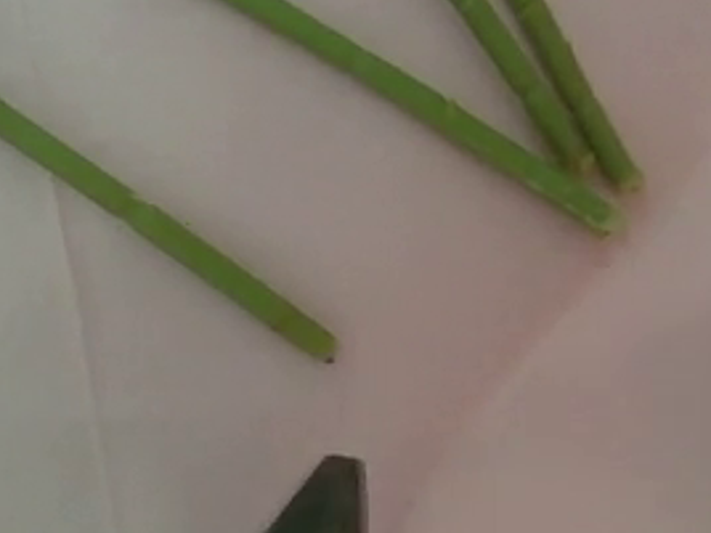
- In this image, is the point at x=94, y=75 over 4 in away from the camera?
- yes
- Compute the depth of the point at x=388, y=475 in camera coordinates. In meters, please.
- 0.17 m
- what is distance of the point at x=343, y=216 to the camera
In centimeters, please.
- 17 cm
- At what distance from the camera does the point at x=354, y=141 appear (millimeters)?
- 174 mm
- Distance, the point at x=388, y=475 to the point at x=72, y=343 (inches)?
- 2 in
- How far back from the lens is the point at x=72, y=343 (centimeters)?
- 17 cm
